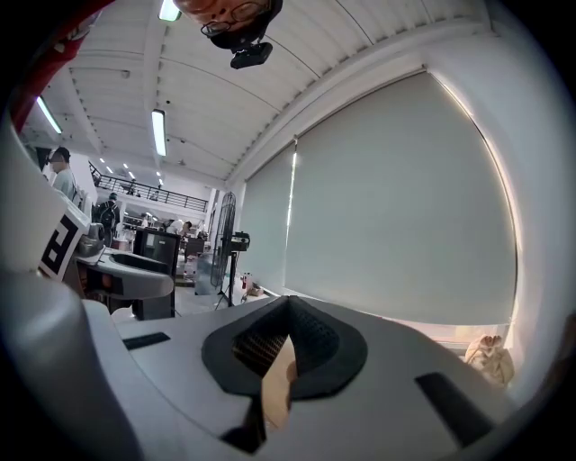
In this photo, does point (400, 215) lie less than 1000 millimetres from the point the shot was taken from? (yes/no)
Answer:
Yes
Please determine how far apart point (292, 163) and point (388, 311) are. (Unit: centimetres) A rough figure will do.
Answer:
181
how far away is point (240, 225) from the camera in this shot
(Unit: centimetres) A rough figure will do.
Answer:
277
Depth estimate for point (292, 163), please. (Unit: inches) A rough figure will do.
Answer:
67
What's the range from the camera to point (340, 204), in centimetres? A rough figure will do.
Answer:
103
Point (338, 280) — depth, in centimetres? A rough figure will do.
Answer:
92
